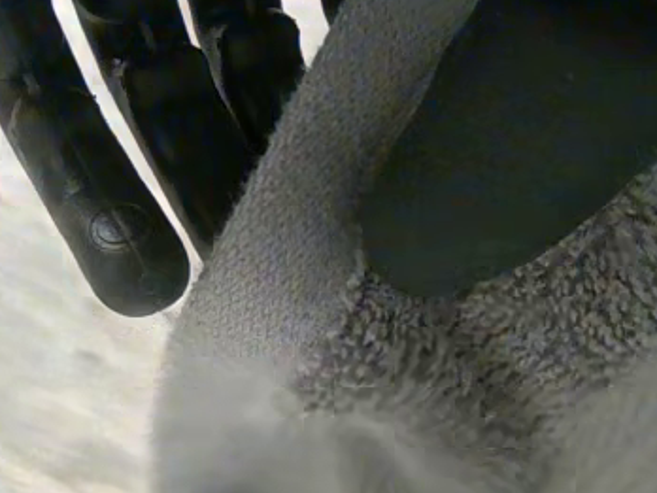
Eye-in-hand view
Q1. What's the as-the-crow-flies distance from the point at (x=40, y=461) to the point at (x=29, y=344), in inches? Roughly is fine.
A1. 3

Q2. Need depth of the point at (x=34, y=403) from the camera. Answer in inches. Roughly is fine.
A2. 21

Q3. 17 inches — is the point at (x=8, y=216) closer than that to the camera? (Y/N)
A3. N

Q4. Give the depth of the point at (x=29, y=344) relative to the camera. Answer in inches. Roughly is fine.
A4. 22

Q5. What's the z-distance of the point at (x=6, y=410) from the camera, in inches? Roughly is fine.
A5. 21

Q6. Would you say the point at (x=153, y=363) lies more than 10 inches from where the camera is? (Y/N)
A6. Y

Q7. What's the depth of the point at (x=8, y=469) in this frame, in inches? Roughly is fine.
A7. 20

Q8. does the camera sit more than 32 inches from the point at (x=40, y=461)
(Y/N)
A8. N

